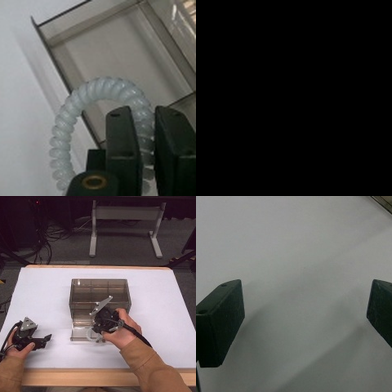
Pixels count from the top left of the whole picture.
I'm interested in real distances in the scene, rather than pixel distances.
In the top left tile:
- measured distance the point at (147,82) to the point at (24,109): 0.076 meters
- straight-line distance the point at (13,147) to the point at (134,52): 0.093 meters
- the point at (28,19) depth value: 0.204 meters
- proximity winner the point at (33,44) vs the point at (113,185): the point at (113,185)
